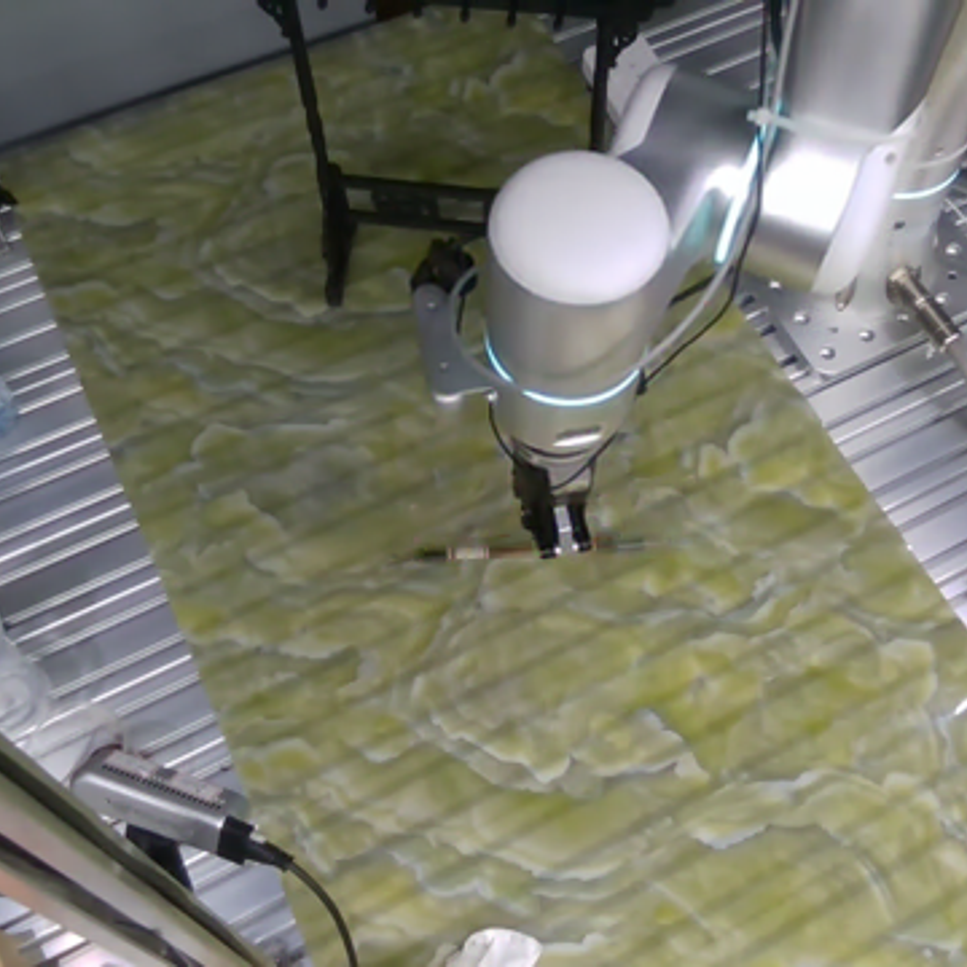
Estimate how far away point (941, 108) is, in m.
0.989
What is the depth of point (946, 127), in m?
1.010
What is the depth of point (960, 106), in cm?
99.1
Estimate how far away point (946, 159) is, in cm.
105.0
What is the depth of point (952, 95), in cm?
97.8
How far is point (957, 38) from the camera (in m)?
0.925
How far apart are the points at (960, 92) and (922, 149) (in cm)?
6.2
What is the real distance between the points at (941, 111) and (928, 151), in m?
0.045
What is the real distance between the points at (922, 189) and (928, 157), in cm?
4.1
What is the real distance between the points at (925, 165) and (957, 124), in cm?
4.5
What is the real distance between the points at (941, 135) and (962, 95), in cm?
4.3
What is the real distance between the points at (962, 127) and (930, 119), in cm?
3.8
